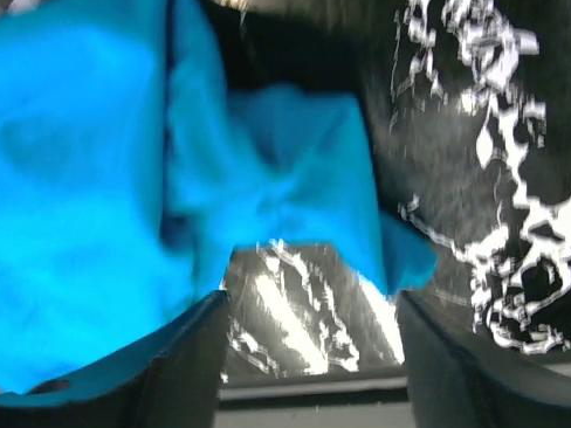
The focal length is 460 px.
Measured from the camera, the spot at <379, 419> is 329 millimeters away.
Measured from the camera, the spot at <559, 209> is 193 millimeters away.
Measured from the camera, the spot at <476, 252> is 218 millimeters away.
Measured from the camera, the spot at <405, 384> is 299 millimeters away.
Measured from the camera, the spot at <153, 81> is 161 millimeters away.
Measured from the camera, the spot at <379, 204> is 215 millimeters away.
